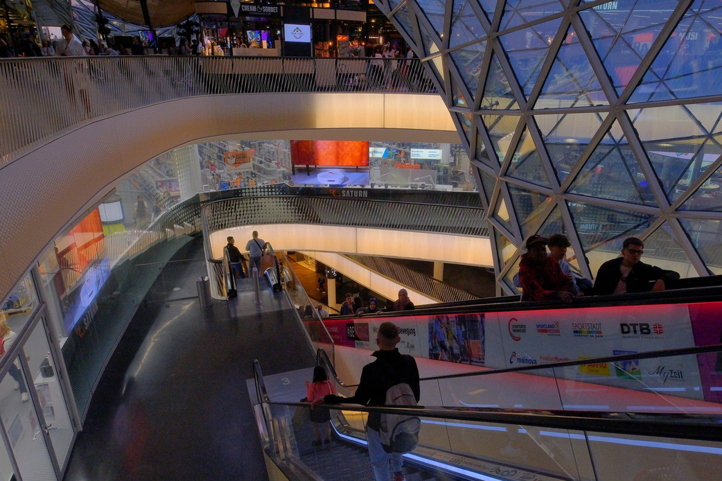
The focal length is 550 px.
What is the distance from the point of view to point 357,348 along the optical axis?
39.5 feet

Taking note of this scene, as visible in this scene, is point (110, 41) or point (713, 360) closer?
point (713, 360)

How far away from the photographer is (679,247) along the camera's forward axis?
9445 millimetres

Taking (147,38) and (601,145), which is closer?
(601,145)

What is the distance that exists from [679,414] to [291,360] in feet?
30.8

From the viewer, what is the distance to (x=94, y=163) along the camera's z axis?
10.5 metres

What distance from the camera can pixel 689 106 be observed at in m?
8.49

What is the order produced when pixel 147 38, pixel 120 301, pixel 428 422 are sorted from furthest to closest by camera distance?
pixel 147 38 → pixel 120 301 → pixel 428 422

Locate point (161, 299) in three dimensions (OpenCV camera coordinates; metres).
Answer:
(-5.53, 1.69, 15.63)

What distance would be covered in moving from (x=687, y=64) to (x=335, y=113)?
16.5m

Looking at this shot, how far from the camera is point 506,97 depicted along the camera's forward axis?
42.8 ft

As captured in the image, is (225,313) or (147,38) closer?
(225,313)

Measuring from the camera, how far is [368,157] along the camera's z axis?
28.7 metres

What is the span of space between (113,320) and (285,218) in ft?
46.5

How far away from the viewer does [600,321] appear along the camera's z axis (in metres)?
5.90

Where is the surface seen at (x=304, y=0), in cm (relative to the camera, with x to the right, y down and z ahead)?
(-354, -1537, 3690)

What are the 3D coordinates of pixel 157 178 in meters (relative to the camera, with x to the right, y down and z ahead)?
(-6.72, -2.01, 18.92)

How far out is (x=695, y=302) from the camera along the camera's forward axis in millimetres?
5048

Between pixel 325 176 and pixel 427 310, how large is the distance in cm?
2013

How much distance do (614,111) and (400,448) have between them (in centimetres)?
784

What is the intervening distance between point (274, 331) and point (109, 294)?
146 inches

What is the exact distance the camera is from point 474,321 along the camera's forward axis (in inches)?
306

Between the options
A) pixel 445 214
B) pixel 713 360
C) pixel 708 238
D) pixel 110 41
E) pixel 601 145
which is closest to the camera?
pixel 713 360
